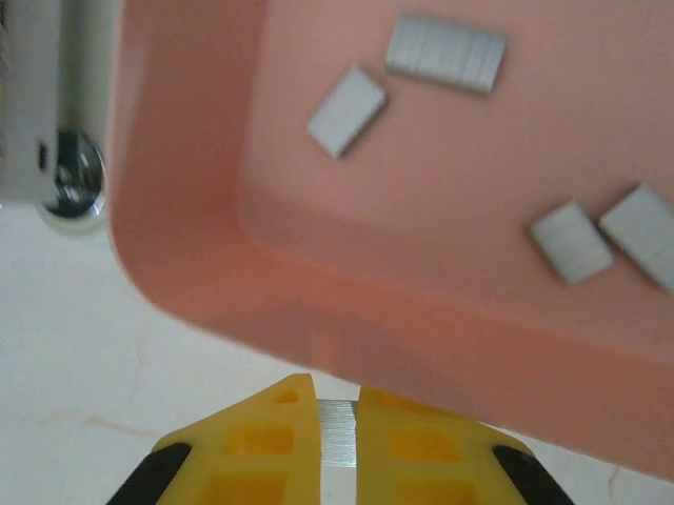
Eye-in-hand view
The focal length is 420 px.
camera to the stapler at [73, 185] distance pls
I need it in centimeters.
About 12.3 cm.
camera to the pink tray at [315, 306] distance pls
I need it in centimeters.
About 9.8 cm.
camera to pixel [124, 335] distance pls
I need it in centimeters.
About 14.0 cm.
camera to pixel [67, 338] distance pls
I need it in centimeters.
About 14.7 cm.
camera to pixel [112, 322] distance pls
I need it in centimeters.
About 14.1 cm.
